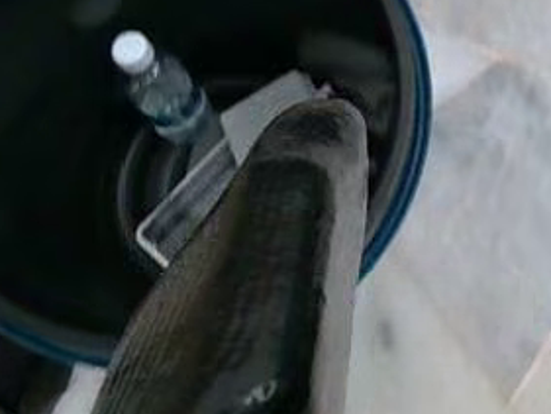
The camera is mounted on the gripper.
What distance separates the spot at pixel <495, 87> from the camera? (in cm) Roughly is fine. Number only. 72
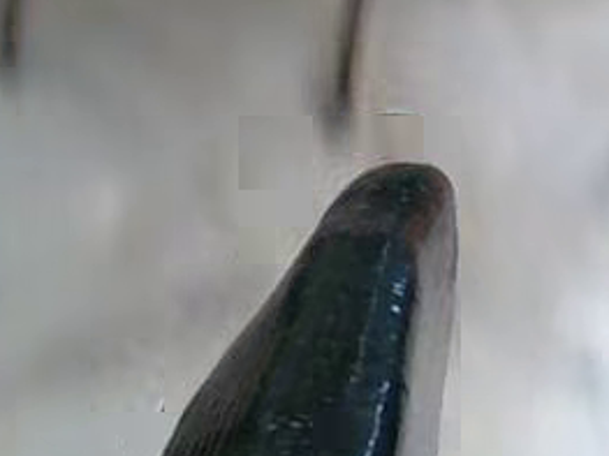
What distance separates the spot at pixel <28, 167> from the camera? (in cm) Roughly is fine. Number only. 105
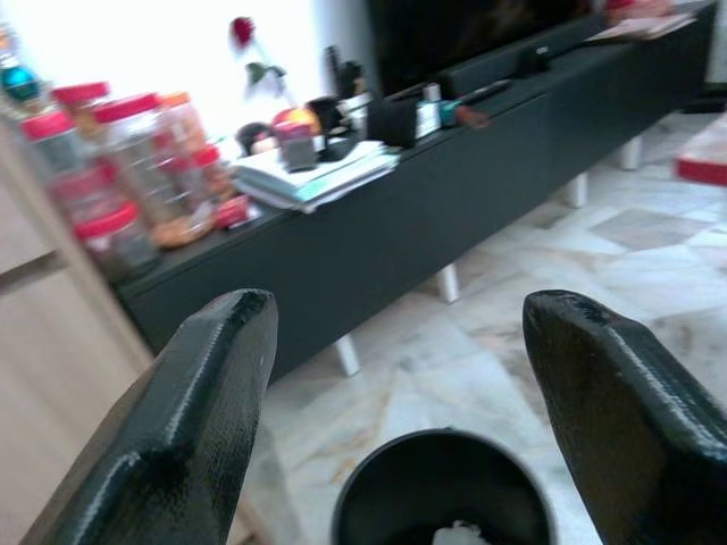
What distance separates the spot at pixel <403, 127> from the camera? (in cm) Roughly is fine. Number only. 102
